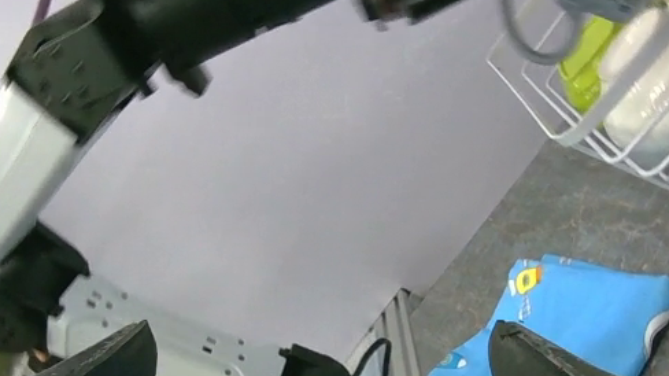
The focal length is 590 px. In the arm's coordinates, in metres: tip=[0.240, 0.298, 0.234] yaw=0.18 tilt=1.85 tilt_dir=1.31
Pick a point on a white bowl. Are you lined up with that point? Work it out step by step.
White bowl: at (647, 99)
Where the gripper would land if it went straight down: below the picture
Error right in the picture: about 0.143 m
Error up in the picture: about 0.257 m
Picture right, in the arm's axes = (cos(yaw), sin(yaw)) = (cos(0.18), sin(0.18)) = (0.984, 0.179)
Picture up, in the arm's axes = (-sin(yaw), cos(yaw)) = (-0.179, 0.984)
Move = error right * picture right + error up * picture up = 0.143 * (0.984, 0.179) + 0.257 * (-0.179, 0.984) = (0.095, 0.278) m
New position = tip + move = (0.240, 0.298) + (0.095, 0.278) = (0.335, 0.576) m
Distance to move = sqrt(0.095^2 + 0.278^2) = 0.294 m
Lined up (within 0.02 m)? 0.294 >= 0.02, so no
